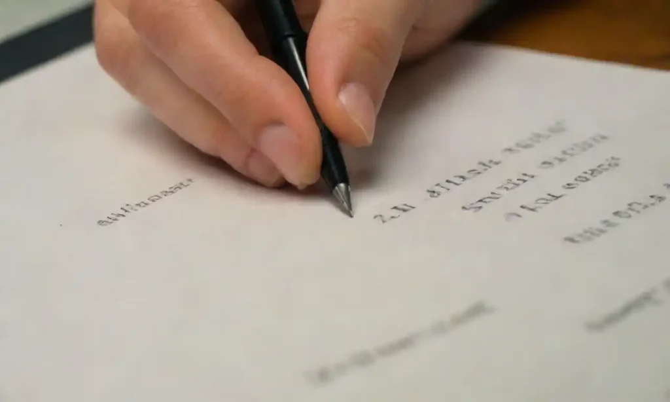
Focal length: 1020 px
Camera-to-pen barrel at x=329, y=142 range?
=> Relative to the camera, the pen barrel at x=329, y=142 sits at a depth of 23.4 cm.
